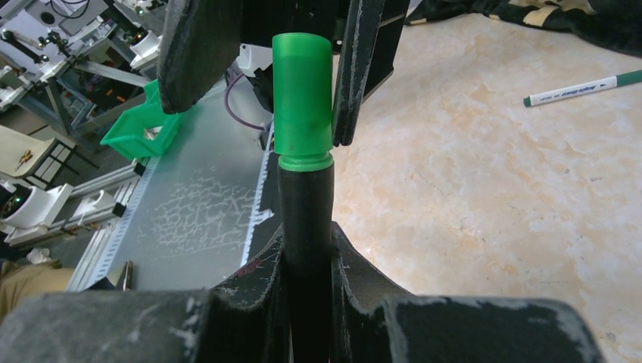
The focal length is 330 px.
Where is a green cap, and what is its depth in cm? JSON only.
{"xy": [301, 51], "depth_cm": 8.0}
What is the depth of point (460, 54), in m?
0.534
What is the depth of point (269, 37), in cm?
14.4
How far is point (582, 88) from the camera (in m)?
0.388
